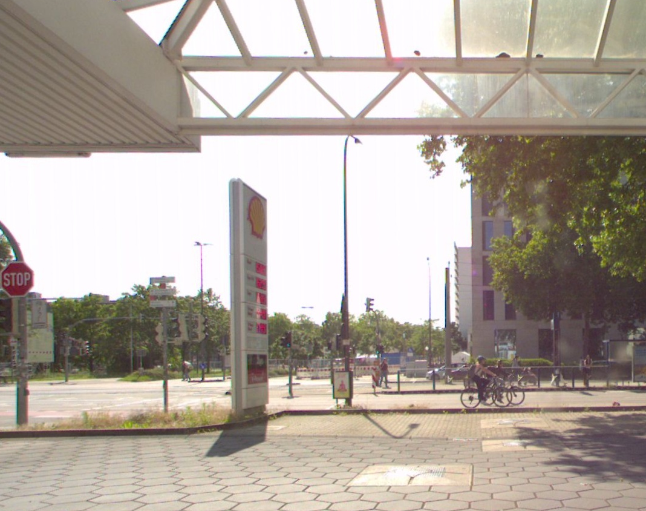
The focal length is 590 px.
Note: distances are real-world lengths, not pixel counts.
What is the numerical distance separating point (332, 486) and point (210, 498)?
4.43ft

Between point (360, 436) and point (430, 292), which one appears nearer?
point (360, 436)

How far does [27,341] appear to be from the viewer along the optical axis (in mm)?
71892

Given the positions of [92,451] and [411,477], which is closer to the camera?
[411,477]

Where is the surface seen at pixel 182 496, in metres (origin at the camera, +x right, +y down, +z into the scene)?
(-1.53, 2.68, 7.02)

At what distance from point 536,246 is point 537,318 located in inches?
287

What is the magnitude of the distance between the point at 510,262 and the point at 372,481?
46.1 meters

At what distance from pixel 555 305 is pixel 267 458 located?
4830cm

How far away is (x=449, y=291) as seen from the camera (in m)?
33.7

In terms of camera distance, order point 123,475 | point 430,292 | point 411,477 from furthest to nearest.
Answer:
point 430,292 > point 123,475 > point 411,477

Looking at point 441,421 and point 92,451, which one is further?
point 441,421

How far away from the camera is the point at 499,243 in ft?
177

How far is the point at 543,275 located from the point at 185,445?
1781 inches

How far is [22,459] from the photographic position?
436 inches

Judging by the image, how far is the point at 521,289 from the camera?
49791mm

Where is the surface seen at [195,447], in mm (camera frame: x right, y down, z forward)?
(-2176, 3367, 11105)

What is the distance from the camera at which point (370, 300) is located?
1879 inches

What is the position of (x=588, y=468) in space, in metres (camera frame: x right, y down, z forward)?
(3.62, 2.89, 7.31)

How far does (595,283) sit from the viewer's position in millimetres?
48470

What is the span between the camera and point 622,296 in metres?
46.0

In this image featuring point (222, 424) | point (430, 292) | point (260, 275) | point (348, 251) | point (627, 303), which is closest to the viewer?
point (222, 424)

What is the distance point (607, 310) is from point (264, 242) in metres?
44.8

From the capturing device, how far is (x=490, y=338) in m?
63.6
